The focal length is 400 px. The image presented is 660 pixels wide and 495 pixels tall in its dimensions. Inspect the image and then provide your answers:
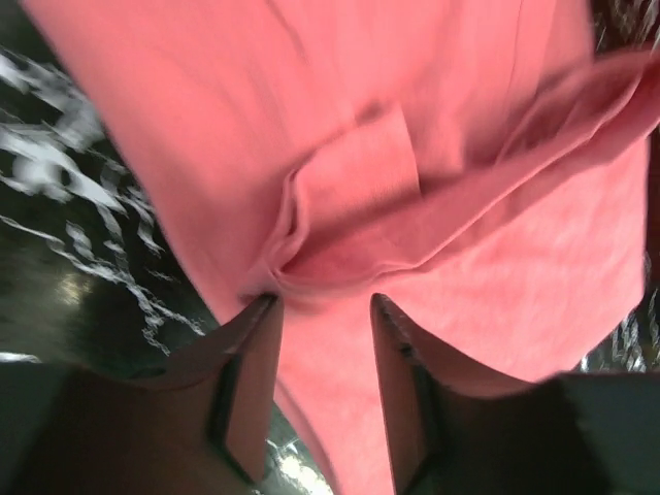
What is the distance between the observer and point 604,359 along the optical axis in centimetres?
33.3

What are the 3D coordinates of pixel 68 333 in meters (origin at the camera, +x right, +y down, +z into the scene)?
(-0.101, 0.032, 0.152)

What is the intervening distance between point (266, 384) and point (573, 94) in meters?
0.22

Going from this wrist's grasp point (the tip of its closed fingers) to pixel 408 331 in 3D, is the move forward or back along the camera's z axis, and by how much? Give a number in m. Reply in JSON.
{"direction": "back", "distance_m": 0.047}

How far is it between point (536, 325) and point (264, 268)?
0.17 metres

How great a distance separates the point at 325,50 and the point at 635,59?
0.564 ft

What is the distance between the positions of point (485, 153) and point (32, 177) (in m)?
0.19

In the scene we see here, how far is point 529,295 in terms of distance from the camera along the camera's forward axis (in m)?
0.23

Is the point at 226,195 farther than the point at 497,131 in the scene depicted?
No

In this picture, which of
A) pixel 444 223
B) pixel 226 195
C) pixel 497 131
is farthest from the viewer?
pixel 497 131

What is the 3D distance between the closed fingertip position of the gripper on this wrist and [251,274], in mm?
37

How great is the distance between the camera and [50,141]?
0.448 ft

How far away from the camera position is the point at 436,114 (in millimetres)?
181

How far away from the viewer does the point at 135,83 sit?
0.14 meters

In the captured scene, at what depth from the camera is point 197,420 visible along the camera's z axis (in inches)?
2.20

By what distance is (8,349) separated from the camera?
0.14m

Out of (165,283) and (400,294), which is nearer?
(165,283)

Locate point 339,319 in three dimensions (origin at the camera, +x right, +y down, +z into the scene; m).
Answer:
(0.004, 0.031, 0.183)

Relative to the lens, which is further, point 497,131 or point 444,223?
point 497,131

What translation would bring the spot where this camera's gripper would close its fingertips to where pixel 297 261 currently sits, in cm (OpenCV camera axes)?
(-1.3, -1.5, 2.3)

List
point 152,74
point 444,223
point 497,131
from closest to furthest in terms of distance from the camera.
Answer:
point 152,74 → point 444,223 → point 497,131

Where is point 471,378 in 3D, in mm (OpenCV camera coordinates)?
(25, 23, 72)

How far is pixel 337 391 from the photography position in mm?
191

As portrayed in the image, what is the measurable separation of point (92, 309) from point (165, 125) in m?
0.08

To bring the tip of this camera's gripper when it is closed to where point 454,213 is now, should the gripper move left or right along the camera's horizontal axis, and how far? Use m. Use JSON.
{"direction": "right", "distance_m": 0.057}

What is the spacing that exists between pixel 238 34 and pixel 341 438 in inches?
7.14

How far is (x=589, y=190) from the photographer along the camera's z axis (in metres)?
0.24
